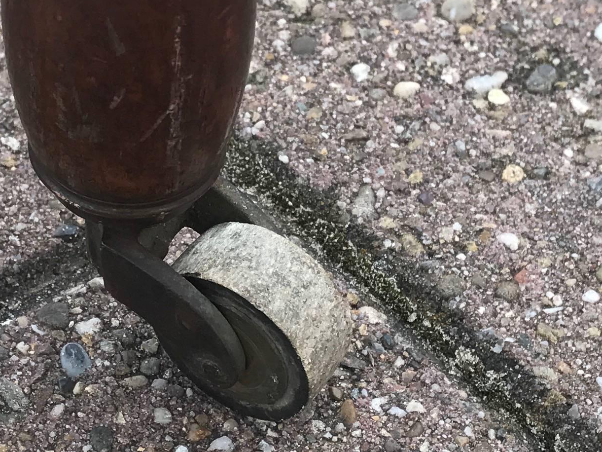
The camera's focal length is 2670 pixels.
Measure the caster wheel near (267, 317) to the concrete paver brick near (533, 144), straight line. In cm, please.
Around 8.7 centimeters.
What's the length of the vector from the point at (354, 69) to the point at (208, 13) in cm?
Straight line: 12.1 centimeters.
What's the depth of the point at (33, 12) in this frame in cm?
37.3 centimeters, roughly.
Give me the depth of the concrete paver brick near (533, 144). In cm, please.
I'd estimate 47.7 centimeters.
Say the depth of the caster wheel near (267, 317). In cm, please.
I'd estimate 40.8 centimeters.
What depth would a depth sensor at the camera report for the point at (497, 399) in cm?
Roughly 43.3 centimeters.
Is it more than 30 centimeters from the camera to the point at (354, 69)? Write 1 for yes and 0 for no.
1
